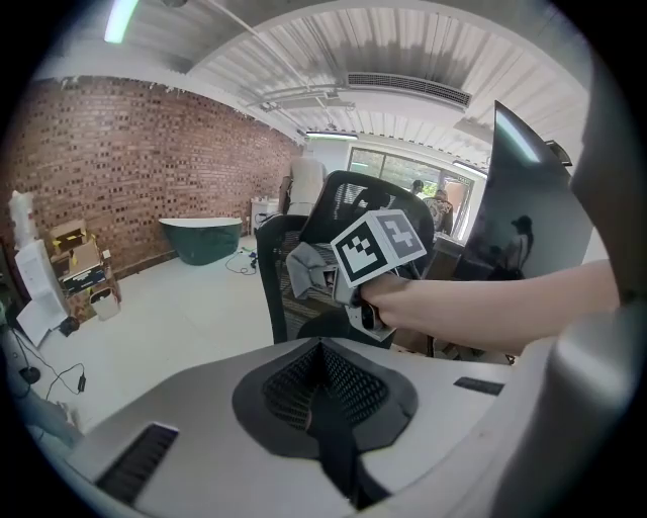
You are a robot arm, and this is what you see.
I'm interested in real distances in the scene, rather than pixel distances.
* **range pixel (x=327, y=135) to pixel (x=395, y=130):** 1.27 meters
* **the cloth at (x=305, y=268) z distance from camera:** 0.31 meters
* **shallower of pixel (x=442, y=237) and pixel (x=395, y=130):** Pixel (x=442, y=237)
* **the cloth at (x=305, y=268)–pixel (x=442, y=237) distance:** 0.69 meters
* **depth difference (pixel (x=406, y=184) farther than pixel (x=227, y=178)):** 0.96 meters
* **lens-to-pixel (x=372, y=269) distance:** 0.16 meters
